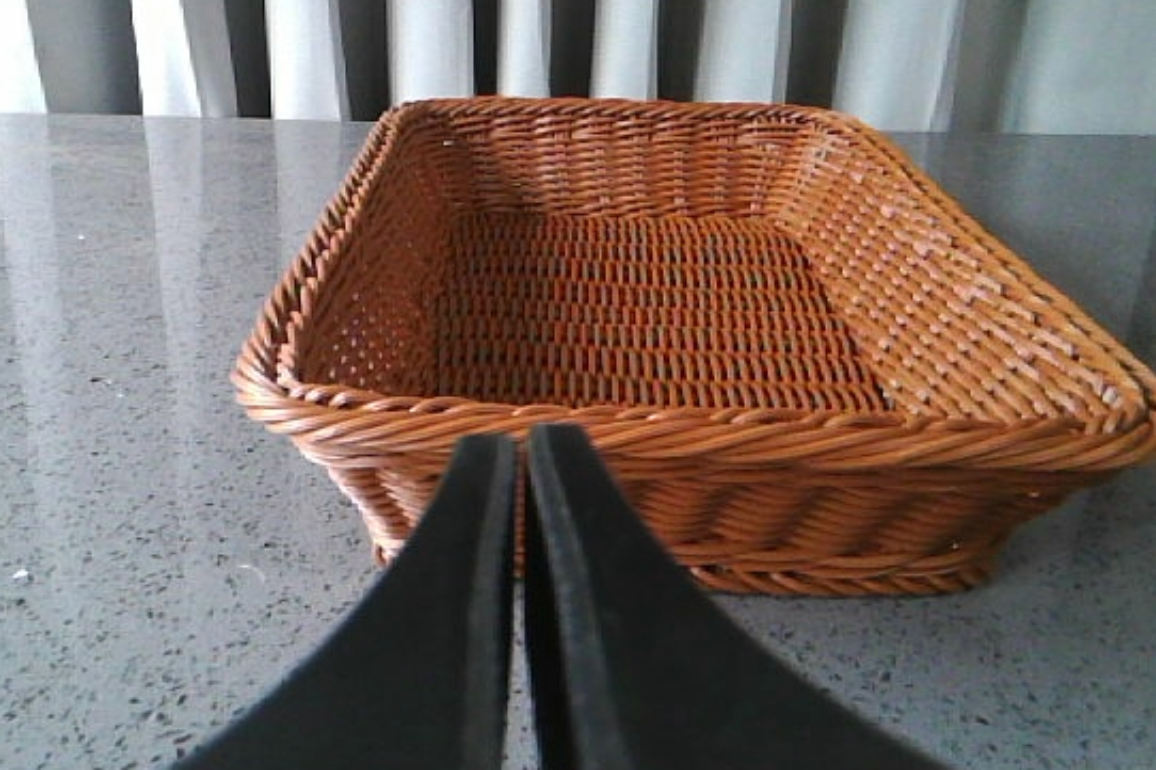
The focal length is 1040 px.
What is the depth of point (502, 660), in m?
0.08
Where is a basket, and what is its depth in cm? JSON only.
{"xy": [824, 382], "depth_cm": 38.9}
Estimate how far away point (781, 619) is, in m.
0.28
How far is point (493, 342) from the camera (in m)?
0.42
